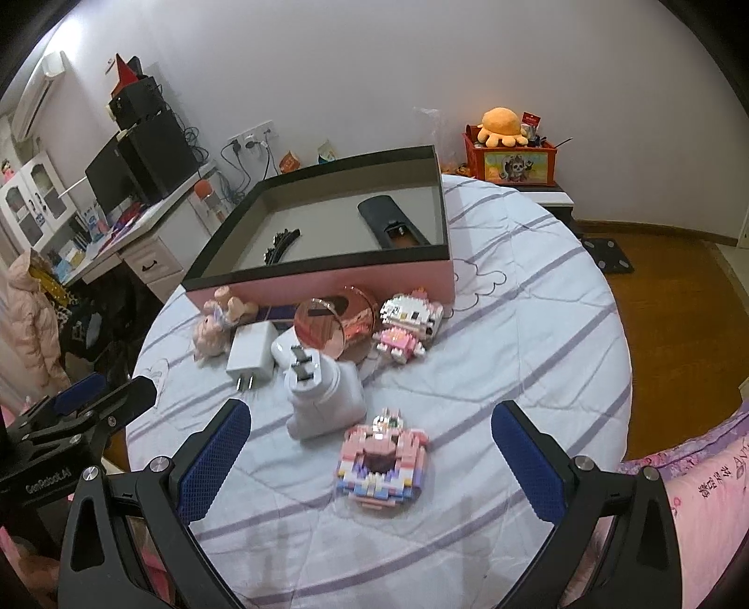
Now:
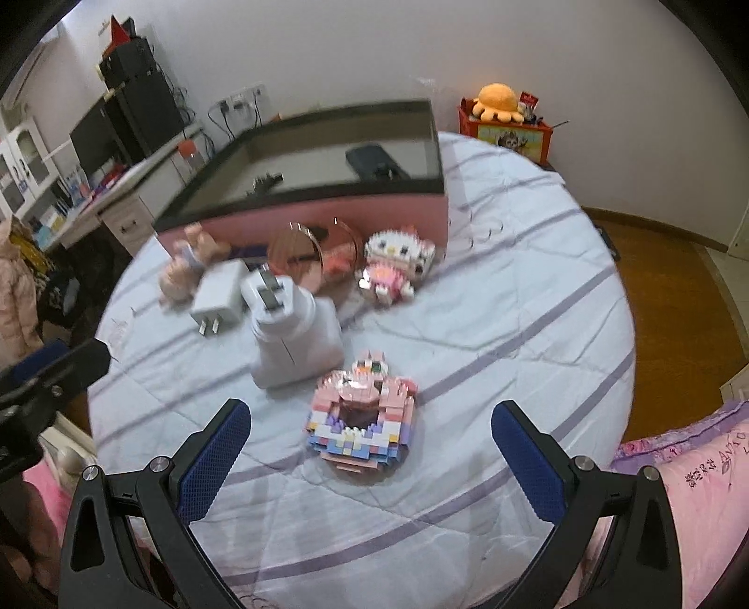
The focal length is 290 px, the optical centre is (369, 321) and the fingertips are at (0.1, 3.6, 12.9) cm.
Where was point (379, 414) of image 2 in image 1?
[396, 462]
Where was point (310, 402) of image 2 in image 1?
[338, 452]
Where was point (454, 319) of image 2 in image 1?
[461, 374]
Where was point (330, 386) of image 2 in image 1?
[355, 439]
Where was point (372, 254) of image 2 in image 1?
[387, 318]
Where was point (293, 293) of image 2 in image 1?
[320, 364]
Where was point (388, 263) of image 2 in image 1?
[401, 327]
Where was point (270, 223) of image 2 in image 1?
[293, 288]
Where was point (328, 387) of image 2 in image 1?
[353, 440]
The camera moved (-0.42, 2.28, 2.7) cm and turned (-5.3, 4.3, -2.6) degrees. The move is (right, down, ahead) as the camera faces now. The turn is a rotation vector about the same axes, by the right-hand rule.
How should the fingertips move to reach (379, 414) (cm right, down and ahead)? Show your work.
Same point in image 1: (396, 462)
Lens distortion: too large to triangulate
Depth by eye ≈ 13.0 cm
Right of the camera = (x − centre x) × depth ÷ focal length = (379 − 369) × 13.0 ÷ 290 = 0.4 cm
Down from the camera = (y − centre y) × depth ÷ focal length = (414 − 321) × 13.0 ÷ 290 = 4.2 cm
From the fingertips = (right, down, depth) − fingertips = (0.4, 4.2, 13.0) − (0.1, 3.6, 12.9) = (0.3, 0.6, 0.1) cm
Between the fingers? yes
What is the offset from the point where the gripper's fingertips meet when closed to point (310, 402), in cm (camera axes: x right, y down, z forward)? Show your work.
Same point in image 1: (338, 452)
Lens distortion: too large to triangulate
Depth by eye ≈ 15.9 cm
Right of the camera ≈ -3.4 cm
Down from the camera ≈ 4.6 cm
From the fingertips = (right, down, depth) − fingertips = (-3.4, 4.6, 15.9) − (0.1, 3.6, 12.9) = (-3.5, 1.0, 3.0) cm
Between the fingers? no
